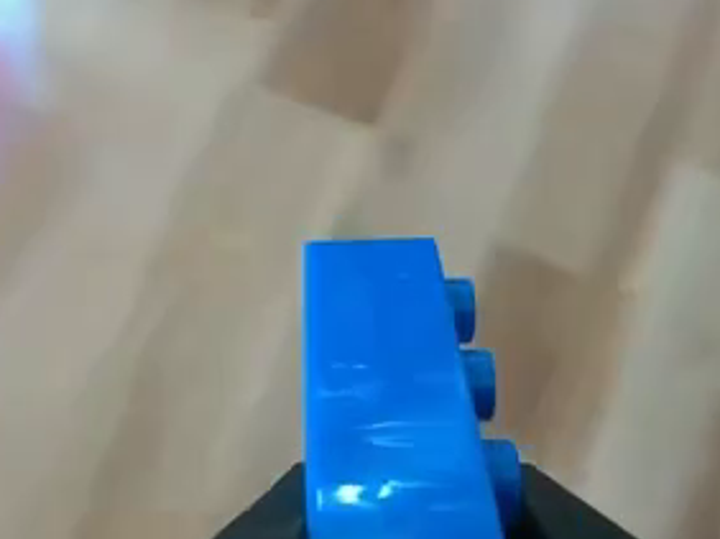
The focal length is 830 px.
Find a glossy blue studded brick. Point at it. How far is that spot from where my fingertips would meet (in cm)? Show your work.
Where the fingertips would meet: at (414, 510), depth ≈ 11.0 cm
Glossy blue studded brick: at (404, 499), depth ≈ 8.6 cm
Ahead = object depth - fingertip depth = 8.6 - 11.0 = -2.4 cm
Right of the fingertips ≈ -0.3 cm
Down from the fingertips ≈ -0.5 cm
Total distance = √(ahead² + right² + down²) = √((-2.4)² + (-0.3)² + (-0.5)²) = 2.5 cm
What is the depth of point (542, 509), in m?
0.091
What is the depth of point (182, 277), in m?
0.227
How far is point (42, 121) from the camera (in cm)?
23.7
